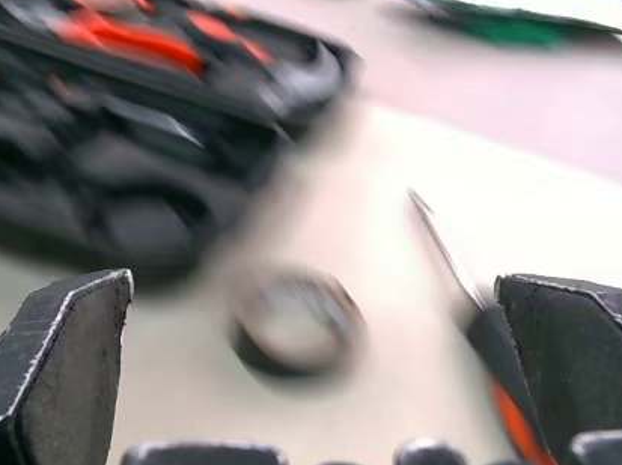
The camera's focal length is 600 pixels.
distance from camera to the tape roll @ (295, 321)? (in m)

0.227 m

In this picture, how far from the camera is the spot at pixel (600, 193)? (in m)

0.392 m

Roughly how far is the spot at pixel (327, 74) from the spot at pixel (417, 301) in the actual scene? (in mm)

197 mm

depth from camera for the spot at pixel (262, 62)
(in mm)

386 mm

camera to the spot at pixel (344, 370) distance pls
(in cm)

22.5 cm

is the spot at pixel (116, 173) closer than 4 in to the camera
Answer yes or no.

no

